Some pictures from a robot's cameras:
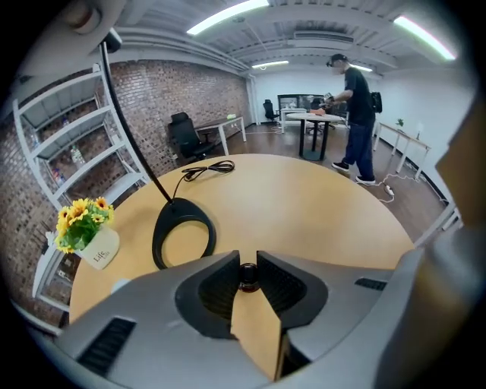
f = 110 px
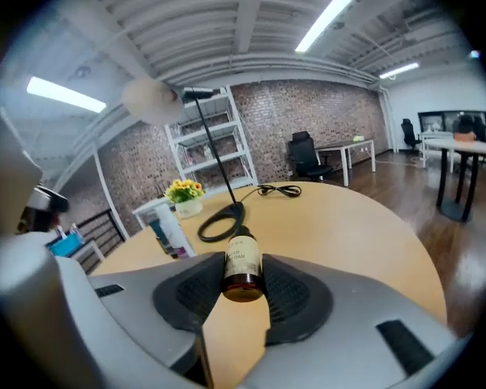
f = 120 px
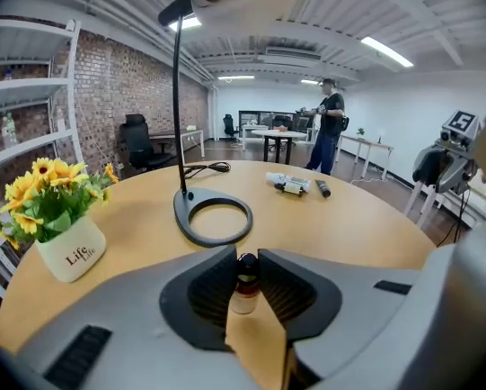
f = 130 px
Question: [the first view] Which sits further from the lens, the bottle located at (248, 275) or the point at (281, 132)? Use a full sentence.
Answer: Ranking the point at (281, 132) and the bottle located at (248, 275) by depth, the farther comes out as the point at (281, 132).

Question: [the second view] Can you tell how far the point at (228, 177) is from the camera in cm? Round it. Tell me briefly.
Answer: The point at (228, 177) sits 234 cm from the camera.

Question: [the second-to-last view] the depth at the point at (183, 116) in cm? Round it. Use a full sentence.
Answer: The point at (183, 116) has a depth from the camera of 162 cm.

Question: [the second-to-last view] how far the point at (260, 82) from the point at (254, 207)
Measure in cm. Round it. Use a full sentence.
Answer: The straight-line distance between the point at (260, 82) and the point at (254, 207) is 279 cm.

